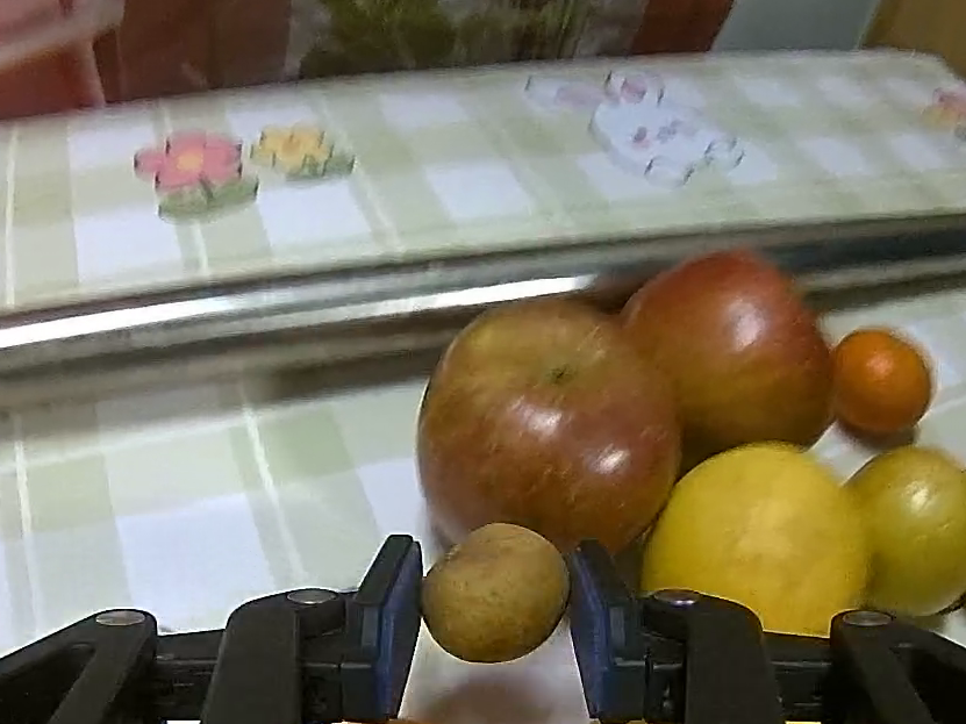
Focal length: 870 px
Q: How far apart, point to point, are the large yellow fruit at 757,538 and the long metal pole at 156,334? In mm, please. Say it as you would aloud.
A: One hundred fifty-eight millimetres.
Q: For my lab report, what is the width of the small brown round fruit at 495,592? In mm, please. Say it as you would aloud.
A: Twenty-six millimetres.
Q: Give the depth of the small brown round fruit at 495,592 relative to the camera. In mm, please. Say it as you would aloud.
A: One hundred thirty-eight millimetres.
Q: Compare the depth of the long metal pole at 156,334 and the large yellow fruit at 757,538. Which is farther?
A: The long metal pole.
